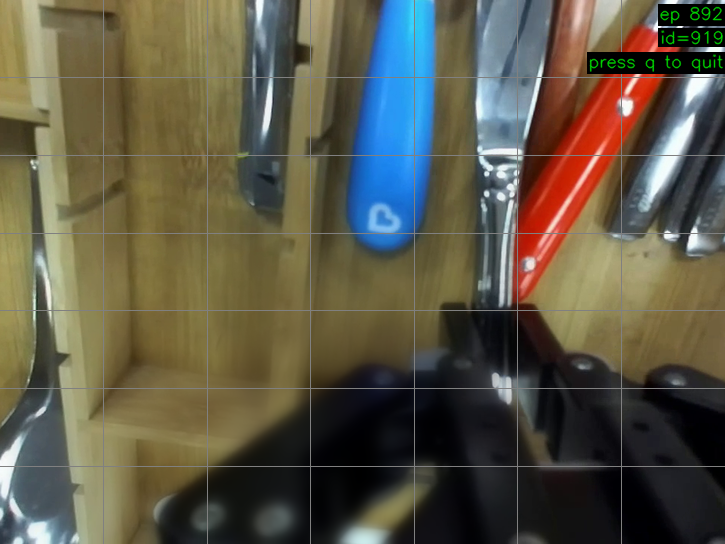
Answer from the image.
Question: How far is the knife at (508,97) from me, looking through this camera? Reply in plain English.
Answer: 149mm from the camera.

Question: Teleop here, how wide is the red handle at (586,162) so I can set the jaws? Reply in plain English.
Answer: Best guess: 15mm.

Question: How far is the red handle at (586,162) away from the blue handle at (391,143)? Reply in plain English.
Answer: Around 55mm.

